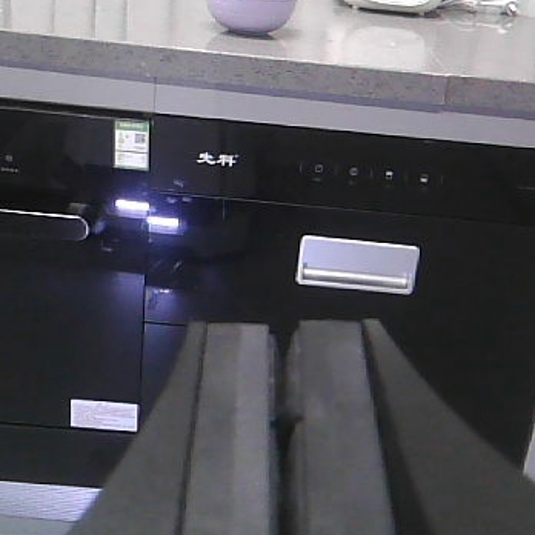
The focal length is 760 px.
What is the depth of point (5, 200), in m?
1.018
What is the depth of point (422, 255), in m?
1.053
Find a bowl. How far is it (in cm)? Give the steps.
Pixel: (246, 8)
Edges: (208, 5), (291, 12)
Apparent size = √((291 - 208)² + (12 - 5)²) = 83 px
Actual size ≈ 11.4 cm
Depth = focal length × actual size / apparent size = 760 × 11.4 / 83 = 104.4 cm
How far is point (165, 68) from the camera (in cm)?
95.5
